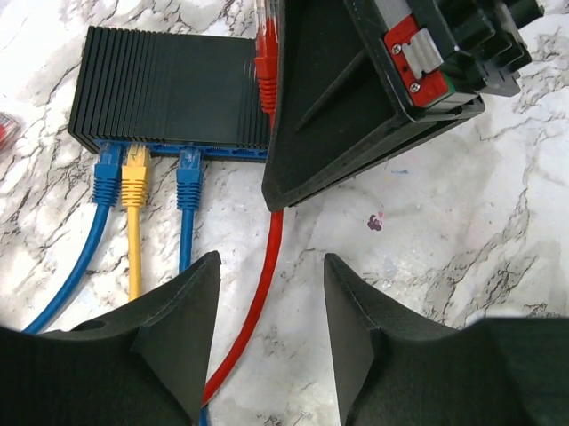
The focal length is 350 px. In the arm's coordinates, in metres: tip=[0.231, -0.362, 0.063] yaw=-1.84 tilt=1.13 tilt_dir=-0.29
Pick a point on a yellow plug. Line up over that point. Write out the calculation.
Yellow plug: pixel (137, 169)
Where the gripper would land: (272, 270)
Gap right in the picture ≈ -0.074 m
Gap up in the picture ≈ 0.053 m
Picture right, in the arm's axes = (cos(yaw), sin(yaw)) = (cos(-1.84), sin(-1.84)) = (-0.266, -0.964)
Picture up, in the arm's axes = (-sin(yaw), cos(yaw)) = (0.964, -0.266)
Move = gap right * picture right + gap up * picture up = -0.074 * (-0.266, -0.964) + 0.053 * (0.964, -0.266) = (0.071, 0.057) m
Goal = tip + move = (0.231, -0.362) + (0.071, 0.057) = (0.302, -0.305) m
Length of the move = sqrt(0.071^2 + 0.057^2) = 0.091 m
Lined up before moving (within 0.02 m)? 0.091 >= 0.02, so no
